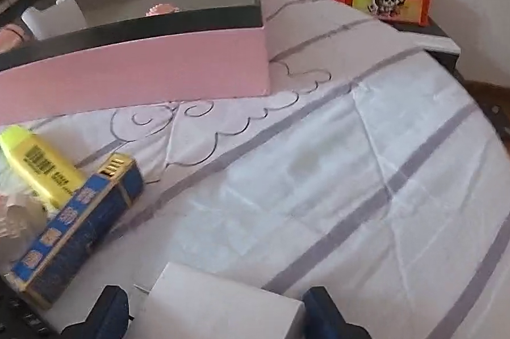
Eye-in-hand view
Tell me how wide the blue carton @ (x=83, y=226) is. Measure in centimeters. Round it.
I'd put it at 2 cm.

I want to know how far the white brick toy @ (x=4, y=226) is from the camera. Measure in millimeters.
140 mm from the camera.

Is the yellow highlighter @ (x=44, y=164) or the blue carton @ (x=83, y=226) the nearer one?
The nearer one is the blue carton.

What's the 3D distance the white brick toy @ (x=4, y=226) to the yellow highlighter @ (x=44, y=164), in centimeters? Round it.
About 5 cm apart.

